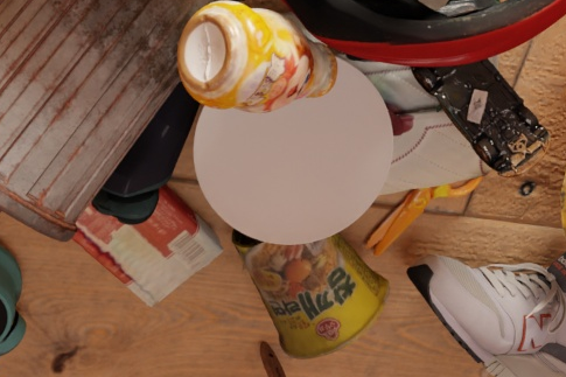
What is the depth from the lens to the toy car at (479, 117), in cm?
73.1
